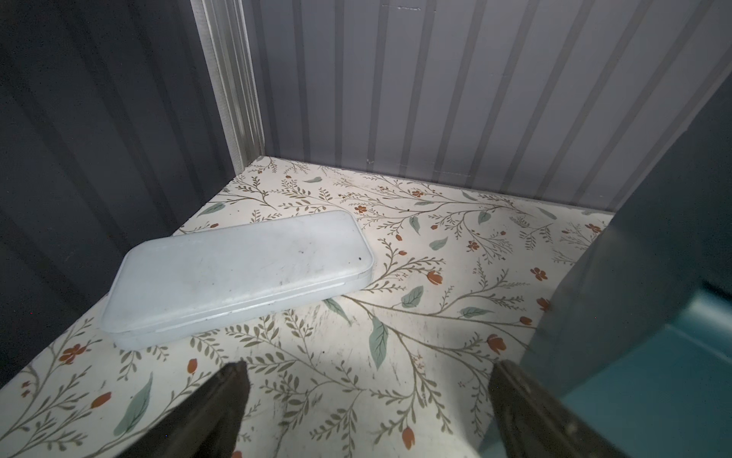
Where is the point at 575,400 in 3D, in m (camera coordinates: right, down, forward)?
(0.077, 0.059, 0.093)

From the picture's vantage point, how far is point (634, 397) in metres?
0.080

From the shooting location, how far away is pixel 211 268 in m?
0.209

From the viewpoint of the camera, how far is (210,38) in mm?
343

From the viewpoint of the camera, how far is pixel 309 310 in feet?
0.735

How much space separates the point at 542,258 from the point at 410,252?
15.2 cm

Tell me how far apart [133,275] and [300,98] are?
30.9 centimetres

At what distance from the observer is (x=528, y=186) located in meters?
0.421

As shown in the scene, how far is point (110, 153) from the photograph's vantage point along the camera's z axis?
9.76 inches

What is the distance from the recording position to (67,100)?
211 millimetres

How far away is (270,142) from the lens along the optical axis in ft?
1.482

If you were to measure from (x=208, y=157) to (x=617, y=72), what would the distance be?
1.813ft

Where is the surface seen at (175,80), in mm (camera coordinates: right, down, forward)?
(-228, -165, 308)

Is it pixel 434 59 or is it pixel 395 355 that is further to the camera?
pixel 434 59

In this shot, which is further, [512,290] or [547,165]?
[547,165]

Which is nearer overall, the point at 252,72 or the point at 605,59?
the point at 605,59

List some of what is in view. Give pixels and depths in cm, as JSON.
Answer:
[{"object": "translucent grey box", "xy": [237, 274], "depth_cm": 20.8}]

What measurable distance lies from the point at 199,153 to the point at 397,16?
0.312 meters
